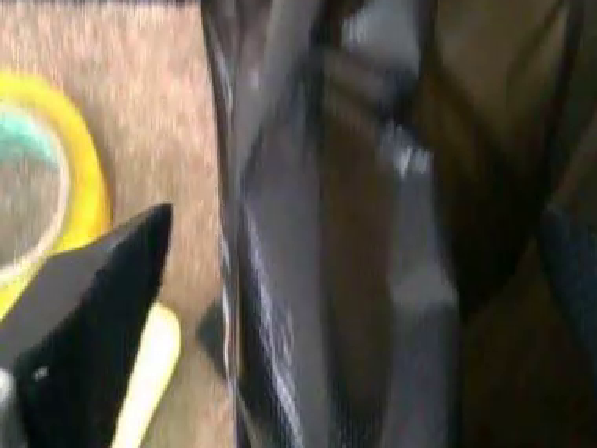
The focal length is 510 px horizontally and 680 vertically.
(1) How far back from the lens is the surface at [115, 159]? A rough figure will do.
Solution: I'd say 14 inches.
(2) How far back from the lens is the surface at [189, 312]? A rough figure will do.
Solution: I'd say 14 inches.
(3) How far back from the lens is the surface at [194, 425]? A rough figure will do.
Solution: I'd say 13 inches.
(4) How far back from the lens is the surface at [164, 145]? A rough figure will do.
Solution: I'd say 15 inches.
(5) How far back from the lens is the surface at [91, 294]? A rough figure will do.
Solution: I'd say 4 inches.
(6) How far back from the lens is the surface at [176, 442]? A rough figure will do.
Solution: I'd say 13 inches.
